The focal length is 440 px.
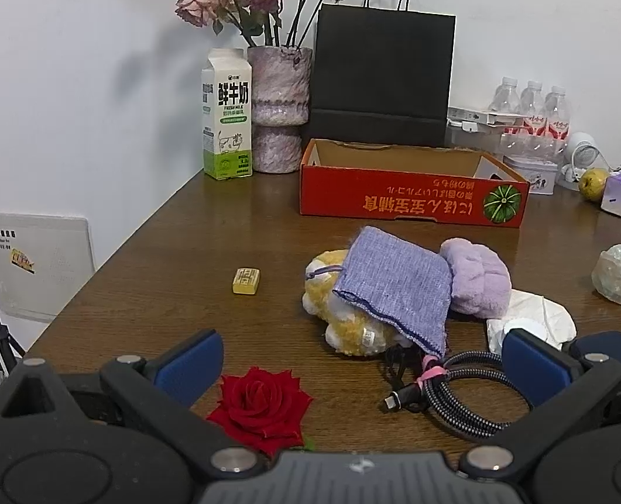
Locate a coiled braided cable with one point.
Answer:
(453,391)

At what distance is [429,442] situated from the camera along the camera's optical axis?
245 mm

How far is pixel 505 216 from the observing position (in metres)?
0.59

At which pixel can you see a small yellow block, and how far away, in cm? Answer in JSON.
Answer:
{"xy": [247, 281], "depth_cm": 41.0}

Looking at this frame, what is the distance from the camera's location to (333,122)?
78.9cm

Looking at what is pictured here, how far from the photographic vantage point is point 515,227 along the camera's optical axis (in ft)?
1.96

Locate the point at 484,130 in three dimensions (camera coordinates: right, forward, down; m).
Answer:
(0.328, 0.758, -0.231)

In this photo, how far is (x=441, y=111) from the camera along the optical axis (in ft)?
2.49

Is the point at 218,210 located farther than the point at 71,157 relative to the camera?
No

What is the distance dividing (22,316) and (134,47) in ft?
2.89

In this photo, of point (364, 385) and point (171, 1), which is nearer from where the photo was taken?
point (364, 385)

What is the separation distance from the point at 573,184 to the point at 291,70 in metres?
0.67

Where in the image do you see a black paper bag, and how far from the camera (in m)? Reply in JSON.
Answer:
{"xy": [383, 75], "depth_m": 0.749}

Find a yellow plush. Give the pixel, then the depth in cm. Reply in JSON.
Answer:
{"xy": [348, 327], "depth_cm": 30.3}

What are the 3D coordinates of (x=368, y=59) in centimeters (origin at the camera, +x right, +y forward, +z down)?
(10.1, 74.1, -35.3)

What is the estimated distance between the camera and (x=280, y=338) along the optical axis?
1.143ft

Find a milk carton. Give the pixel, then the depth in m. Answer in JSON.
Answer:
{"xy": [226, 116], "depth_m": 0.740}

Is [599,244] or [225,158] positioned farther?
[225,158]

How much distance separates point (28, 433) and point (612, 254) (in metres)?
0.49

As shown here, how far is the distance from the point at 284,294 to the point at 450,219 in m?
0.30

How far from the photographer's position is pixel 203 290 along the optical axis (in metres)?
0.41

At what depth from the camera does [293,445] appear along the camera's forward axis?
23.5 cm
